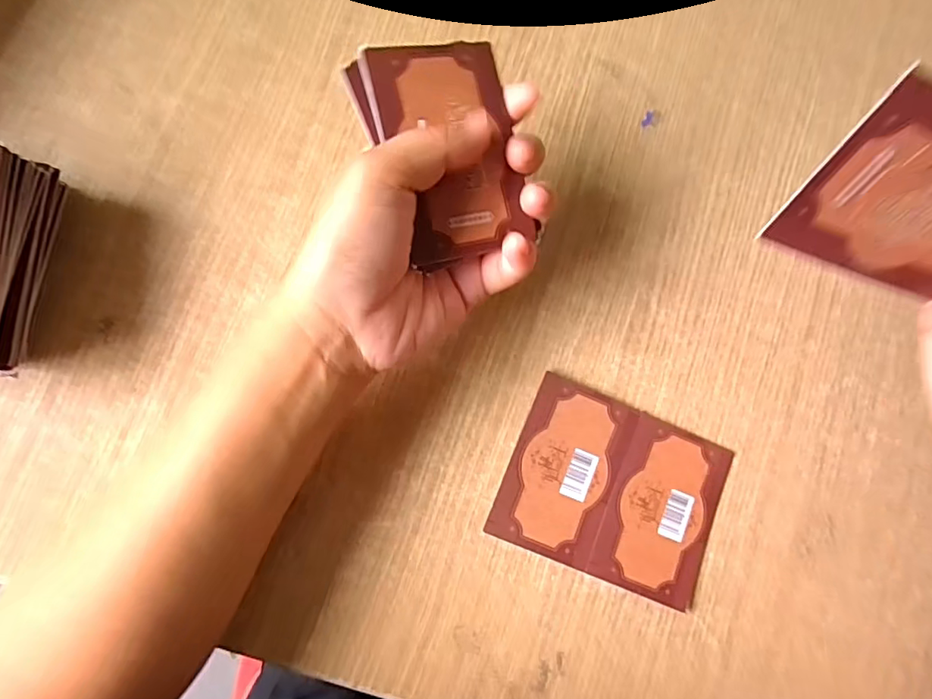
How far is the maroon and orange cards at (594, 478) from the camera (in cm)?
25.5
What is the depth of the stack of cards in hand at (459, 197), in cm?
20.4
